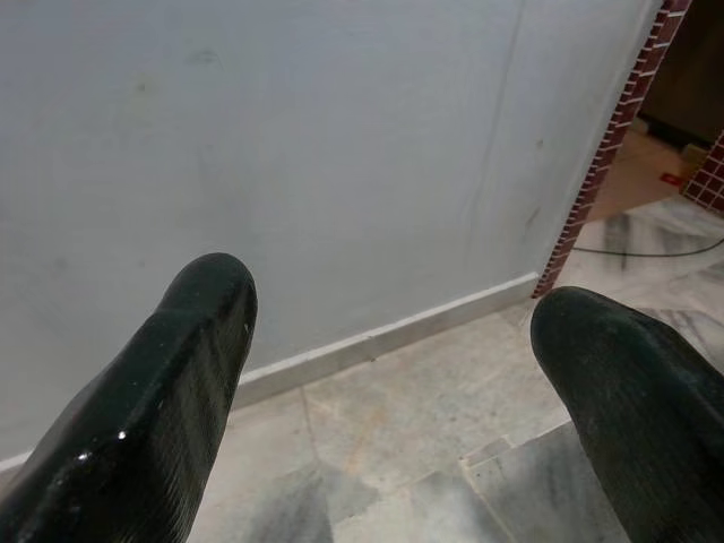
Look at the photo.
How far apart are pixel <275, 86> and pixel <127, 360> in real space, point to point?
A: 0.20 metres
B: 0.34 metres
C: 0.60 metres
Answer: C: 0.60 metres
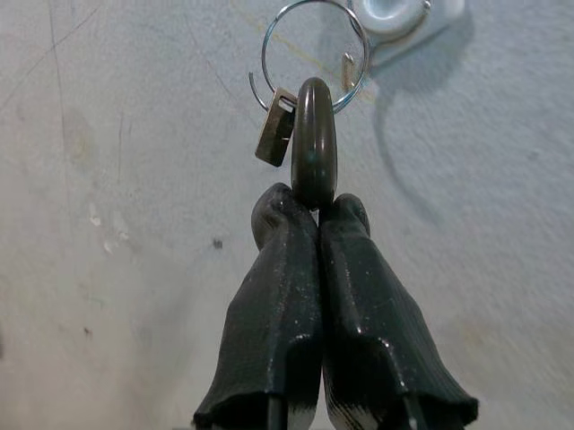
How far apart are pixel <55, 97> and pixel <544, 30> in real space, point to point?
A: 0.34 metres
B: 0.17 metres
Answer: A: 0.34 metres
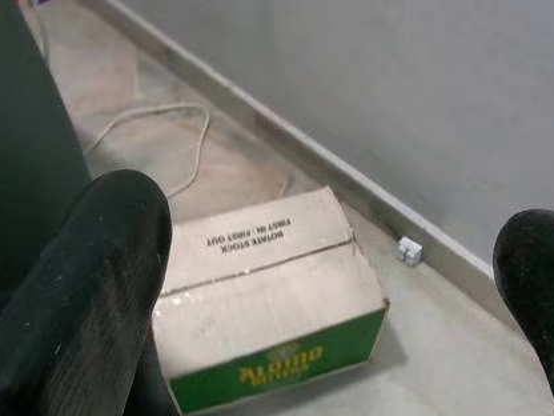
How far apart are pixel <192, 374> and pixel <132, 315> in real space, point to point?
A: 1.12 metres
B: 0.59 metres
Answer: B: 0.59 metres
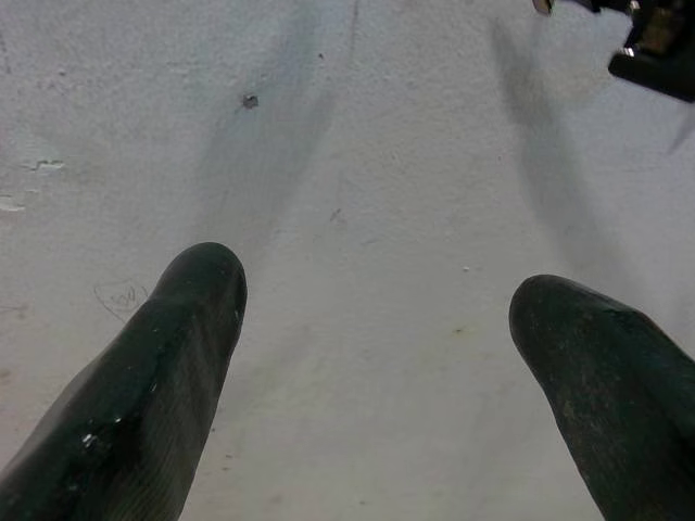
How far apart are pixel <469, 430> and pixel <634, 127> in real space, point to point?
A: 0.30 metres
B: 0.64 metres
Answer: A: 0.30 metres
